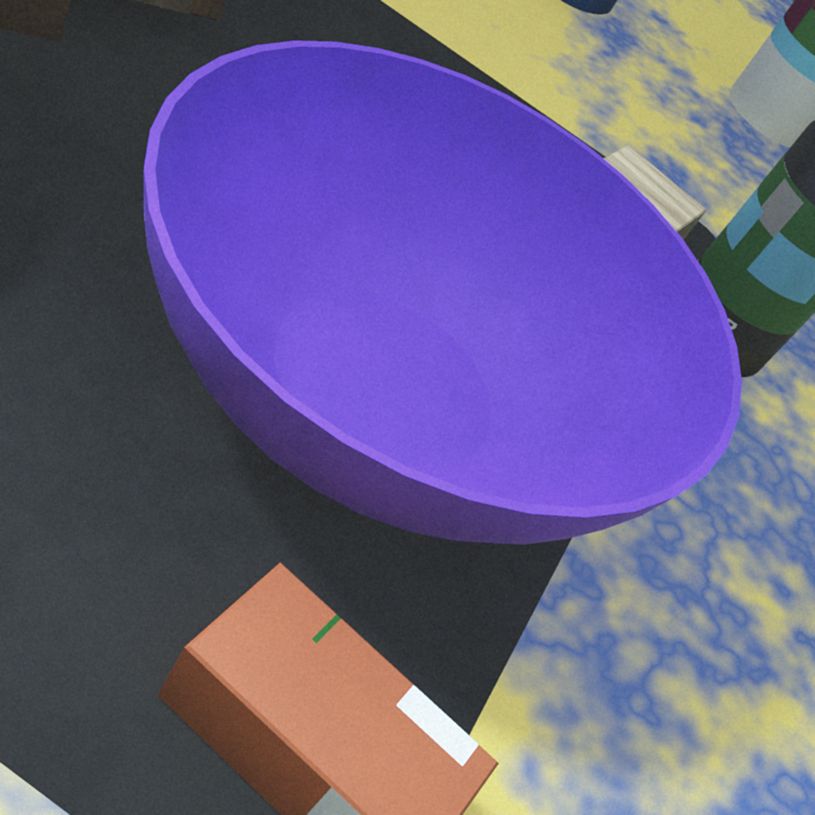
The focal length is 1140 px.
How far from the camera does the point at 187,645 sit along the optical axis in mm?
271

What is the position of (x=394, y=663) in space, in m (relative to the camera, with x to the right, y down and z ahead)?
(-0.004, 0.073, 0.325)

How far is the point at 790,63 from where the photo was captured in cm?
63.5

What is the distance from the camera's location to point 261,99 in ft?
1.260

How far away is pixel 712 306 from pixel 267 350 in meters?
0.151

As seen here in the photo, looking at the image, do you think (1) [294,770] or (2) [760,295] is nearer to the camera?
(1) [294,770]

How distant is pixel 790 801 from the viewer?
0.353m

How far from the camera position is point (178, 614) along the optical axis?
1.005 ft

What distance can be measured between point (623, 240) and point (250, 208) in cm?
13.6

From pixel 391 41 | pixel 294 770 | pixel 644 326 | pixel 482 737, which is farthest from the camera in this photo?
pixel 391 41

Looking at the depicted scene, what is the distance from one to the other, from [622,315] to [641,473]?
3.01 inches

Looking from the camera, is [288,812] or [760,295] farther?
[760,295]

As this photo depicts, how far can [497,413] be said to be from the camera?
404 mm

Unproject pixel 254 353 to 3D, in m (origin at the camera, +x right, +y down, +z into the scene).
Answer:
(-0.050, -0.018, 0.372)

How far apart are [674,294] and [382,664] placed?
0.184 metres

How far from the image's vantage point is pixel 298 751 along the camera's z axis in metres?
0.266

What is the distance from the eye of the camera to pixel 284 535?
337 mm
